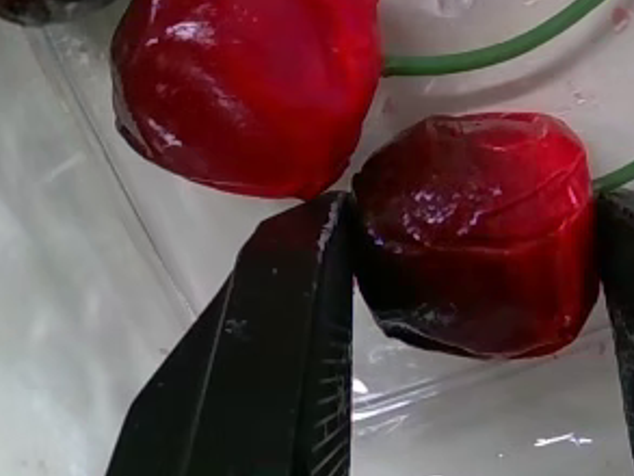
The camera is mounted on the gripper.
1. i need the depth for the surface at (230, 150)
9.3 centimeters
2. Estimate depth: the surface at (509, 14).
10.3 centimeters
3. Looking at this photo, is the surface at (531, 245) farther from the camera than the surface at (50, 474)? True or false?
false
